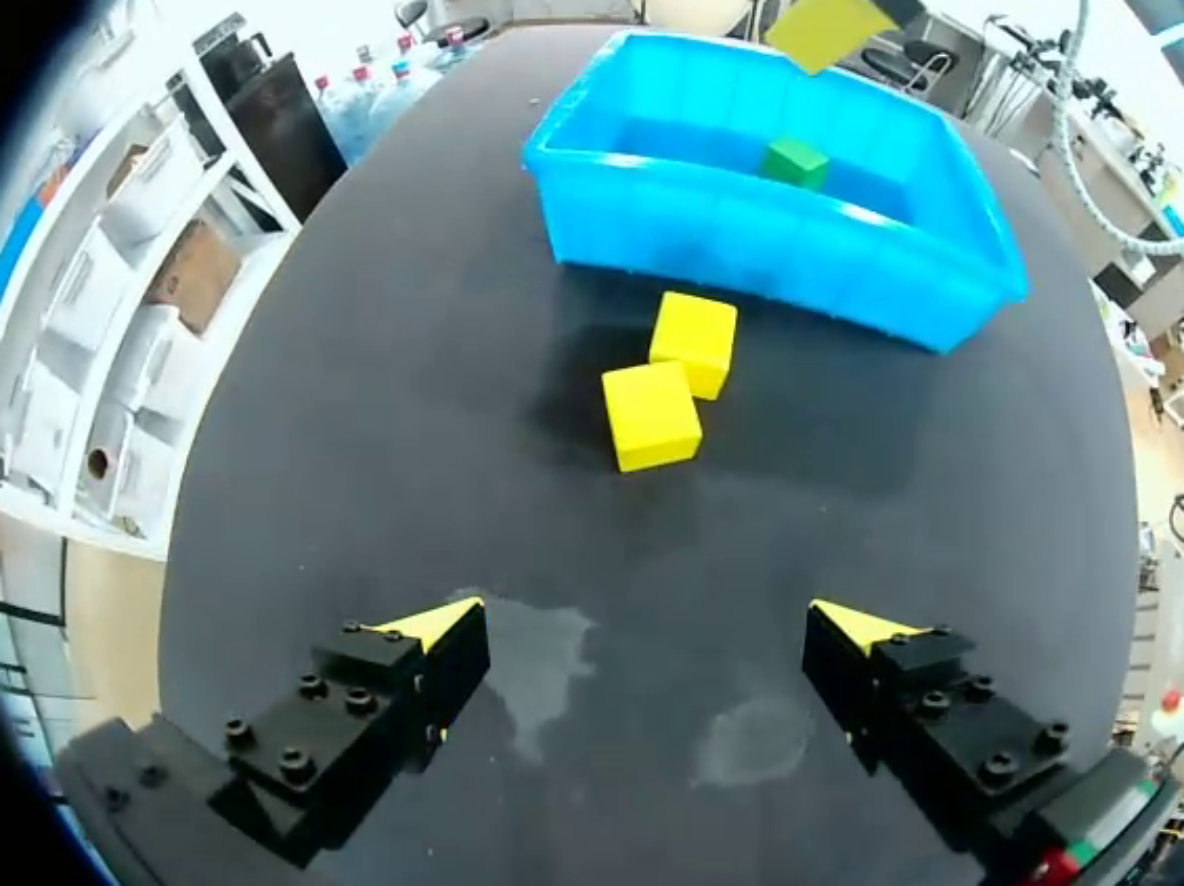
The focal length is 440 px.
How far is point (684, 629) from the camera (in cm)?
16.0
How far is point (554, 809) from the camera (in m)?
0.133
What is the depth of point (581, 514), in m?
0.173
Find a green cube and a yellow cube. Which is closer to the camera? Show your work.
Green cube: pixel (795, 164), depth ≈ 19.6 cm
Yellow cube: pixel (650, 405), depth ≈ 15.5 cm
Depths: 15.5 < 19.6
Closer to the camera: yellow cube
